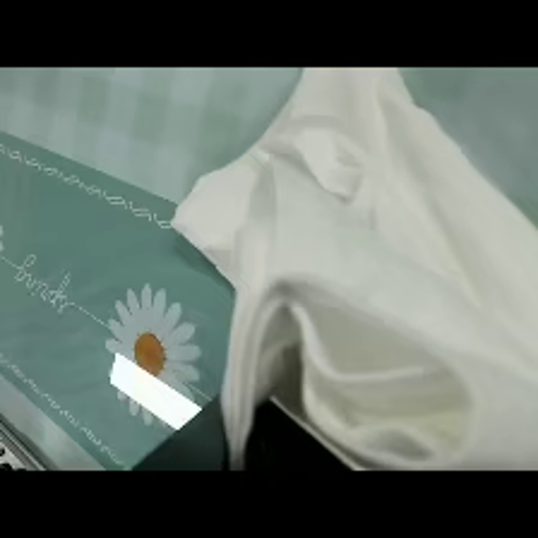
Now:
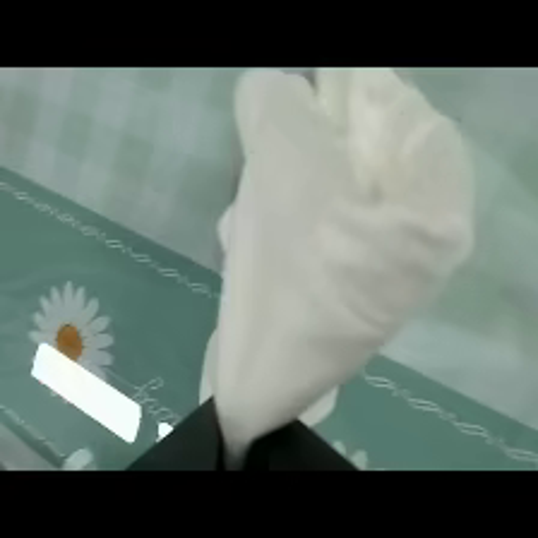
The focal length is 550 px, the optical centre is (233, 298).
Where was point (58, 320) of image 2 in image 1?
[136, 328]
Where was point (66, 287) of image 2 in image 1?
[144, 289]
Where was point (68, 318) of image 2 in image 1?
[147, 325]
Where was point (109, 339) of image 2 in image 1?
[195, 351]
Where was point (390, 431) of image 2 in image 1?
out of view
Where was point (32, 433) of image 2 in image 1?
[110, 457]
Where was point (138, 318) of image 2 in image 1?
[227, 324]
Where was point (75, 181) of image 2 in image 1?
[152, 168]
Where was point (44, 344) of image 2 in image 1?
[121, 356]
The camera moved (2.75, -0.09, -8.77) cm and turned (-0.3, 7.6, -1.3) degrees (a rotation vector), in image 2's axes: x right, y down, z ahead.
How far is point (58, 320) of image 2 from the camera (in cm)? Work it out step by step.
In image 1: (136, 328)
Lens distortion: small
Corrected for the turn = (136, 328) rotated by (0.3, -7.6, 1.3) degrees = (58, 323)
Parallax in y = 323 - 320 = 3 px, too small to triangulate
Estimated depth: about 57.9 cm
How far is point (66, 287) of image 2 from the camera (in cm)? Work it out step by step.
In image 1: (144, 289)
Lens distortion: small
Corrected for the turn = (144, 289) rotated by (0.3, -7.6, 1.3) degrees = (67, 283)
Parallax in y = 283 - 287 = -4 px, too small to triangulate
Estimated depth: about 57.0 cm
